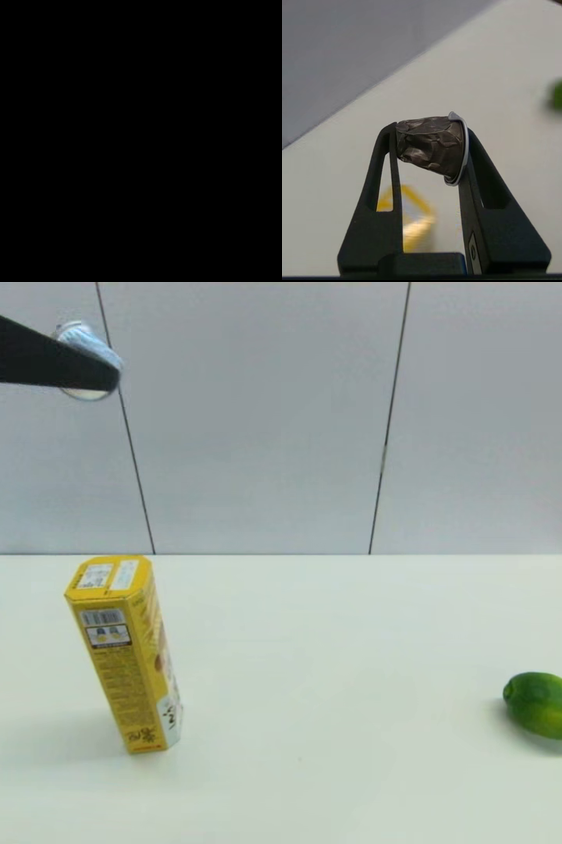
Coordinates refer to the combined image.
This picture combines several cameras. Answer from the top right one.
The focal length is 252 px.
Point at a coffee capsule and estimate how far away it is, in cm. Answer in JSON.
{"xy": [432, 147], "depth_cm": 10.2}
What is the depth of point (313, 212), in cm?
50.3
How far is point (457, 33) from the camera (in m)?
0.693
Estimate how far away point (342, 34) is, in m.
0.486
